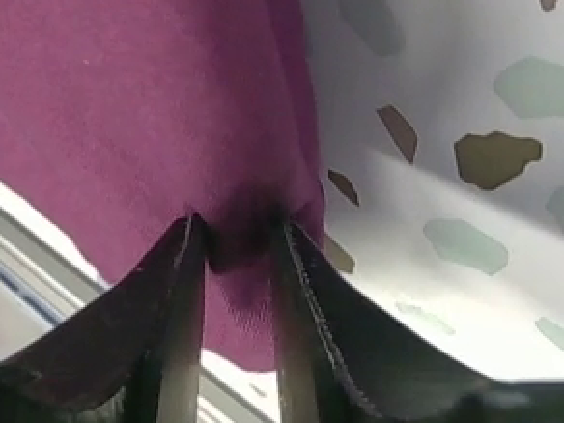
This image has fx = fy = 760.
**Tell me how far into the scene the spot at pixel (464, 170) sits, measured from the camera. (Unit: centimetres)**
15cm

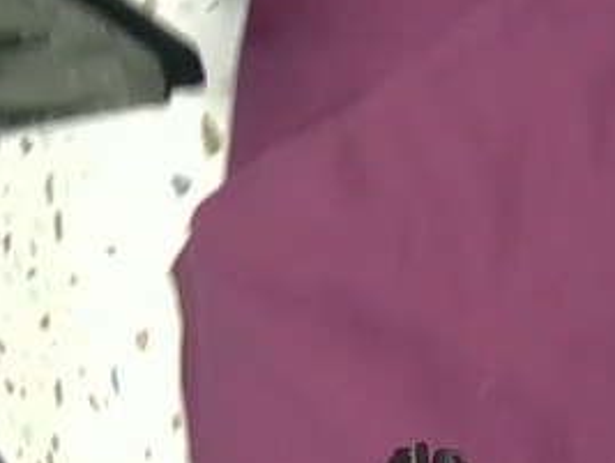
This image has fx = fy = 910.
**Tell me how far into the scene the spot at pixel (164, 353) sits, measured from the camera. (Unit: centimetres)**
47cm

